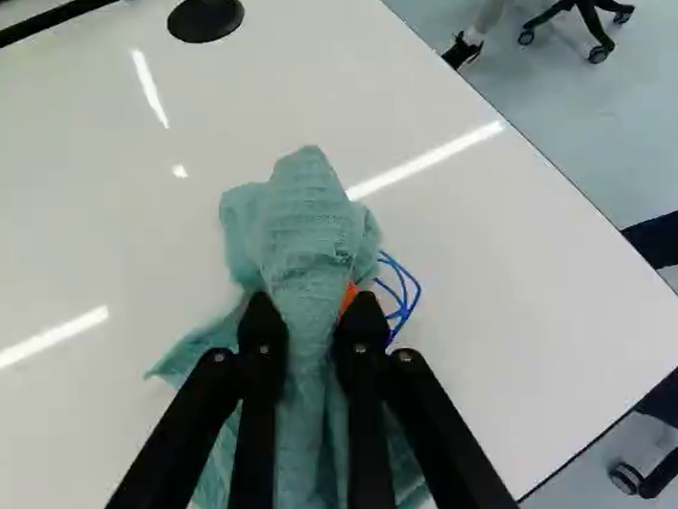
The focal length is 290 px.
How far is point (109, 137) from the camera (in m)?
0.272
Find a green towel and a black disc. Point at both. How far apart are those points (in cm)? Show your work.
Green towel: pixel (297, 237), depth ≈ 14.6 cm
Black disc: pixel (207, 17), depth ≈ 33.1 cm
Offset in the image plane ≈ 28.0 cm
Depth offset = 33.1 - 14.6 = 18.5 cm
Distance = sqrt(offset in the image plane^2 + depth offset^2) = sqrt(28.0^2 + 18.5^2) = 33.6 cm
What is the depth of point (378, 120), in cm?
26.9
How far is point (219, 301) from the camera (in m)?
0.210
